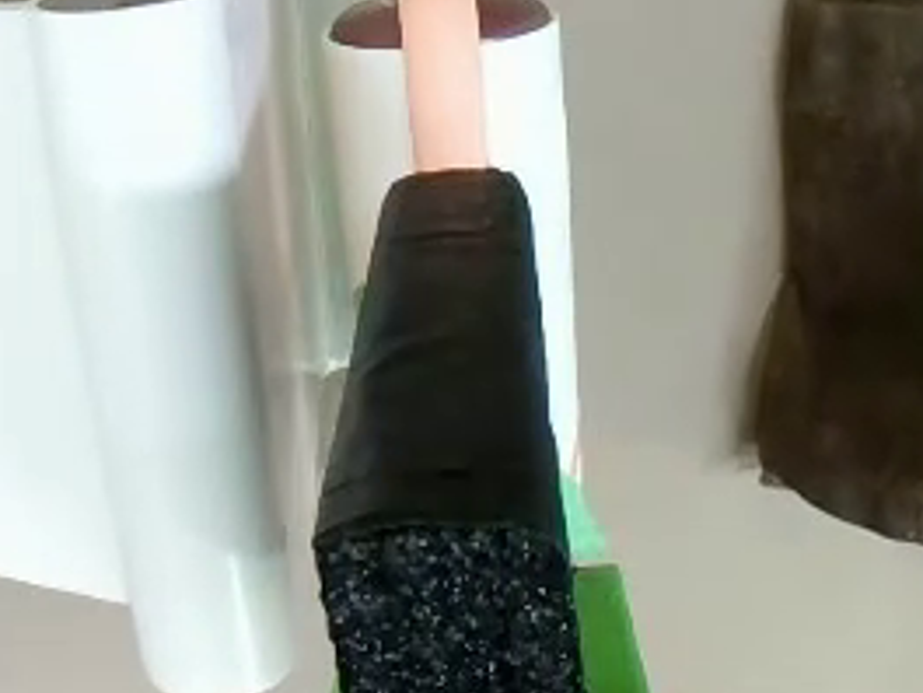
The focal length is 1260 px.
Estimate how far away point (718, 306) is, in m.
0.383
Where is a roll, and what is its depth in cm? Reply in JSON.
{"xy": [134, 54], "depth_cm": 14.9}
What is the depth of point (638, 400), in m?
0.372
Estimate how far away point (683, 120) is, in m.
0.345
